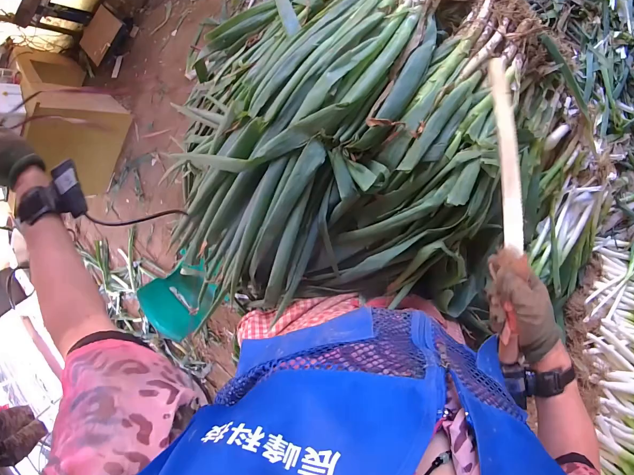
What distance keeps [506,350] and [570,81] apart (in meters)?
0.801

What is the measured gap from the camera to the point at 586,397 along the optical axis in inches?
26.55

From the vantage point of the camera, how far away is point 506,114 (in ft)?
1.322

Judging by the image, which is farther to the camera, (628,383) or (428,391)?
(628,383)

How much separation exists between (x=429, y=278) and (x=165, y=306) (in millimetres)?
1027

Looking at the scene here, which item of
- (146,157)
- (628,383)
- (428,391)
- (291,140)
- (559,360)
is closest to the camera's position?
(428,391)

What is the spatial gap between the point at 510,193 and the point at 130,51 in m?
1.924

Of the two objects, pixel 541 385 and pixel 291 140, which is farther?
pixel 291 140

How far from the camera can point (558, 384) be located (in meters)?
0.299

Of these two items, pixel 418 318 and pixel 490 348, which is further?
pixel 418 318

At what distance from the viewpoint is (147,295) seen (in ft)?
3.936

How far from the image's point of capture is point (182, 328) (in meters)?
1.239

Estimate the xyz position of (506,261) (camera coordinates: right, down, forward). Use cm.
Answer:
(24.8, 3.2, 38.2)

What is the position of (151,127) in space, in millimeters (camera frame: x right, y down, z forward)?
(-848, -538, 1439)

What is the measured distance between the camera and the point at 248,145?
589mm

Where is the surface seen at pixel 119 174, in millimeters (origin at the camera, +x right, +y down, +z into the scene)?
(-1126, -342, 1591)

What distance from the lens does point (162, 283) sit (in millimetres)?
1273

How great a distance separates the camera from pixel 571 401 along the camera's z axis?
0.933 feet

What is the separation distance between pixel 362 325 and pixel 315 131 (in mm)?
351

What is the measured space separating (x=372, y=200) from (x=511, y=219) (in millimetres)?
263

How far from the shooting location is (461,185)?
1.790ft

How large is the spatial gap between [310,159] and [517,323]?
410 millimetres

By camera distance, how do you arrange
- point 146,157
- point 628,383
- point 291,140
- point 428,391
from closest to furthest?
point 428,391, point 291,140, point 628,383, point 146,157
